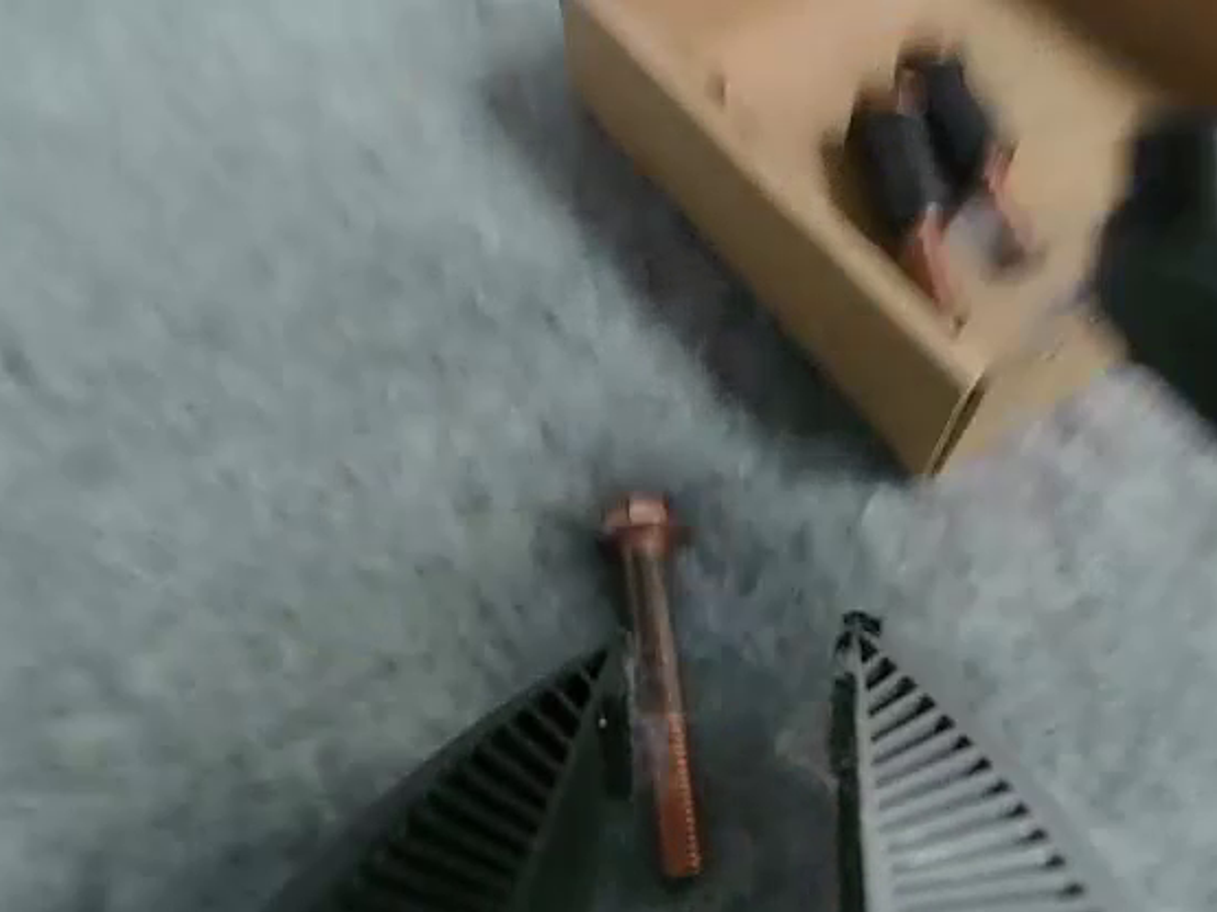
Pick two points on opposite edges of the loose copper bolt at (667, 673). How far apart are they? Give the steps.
Real size ~ 7.6 cm
Edges: (637, 493), (700, 870)
Apparent size = sqrt((700 - 637)**2 + (870 - 493)**2) = 382 px
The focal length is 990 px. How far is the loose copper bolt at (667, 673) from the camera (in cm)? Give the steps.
Depth = focal length * real size / apparent size = 990 * 7.6 / 382 = 19.7 cm
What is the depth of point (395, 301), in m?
0.248
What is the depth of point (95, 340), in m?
0.238
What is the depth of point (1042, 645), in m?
0.210
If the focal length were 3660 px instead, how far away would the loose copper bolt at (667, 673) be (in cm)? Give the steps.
Depth = focal length * real size / apparent size = 3660 * 7.6 / 382 = 72.8 cm
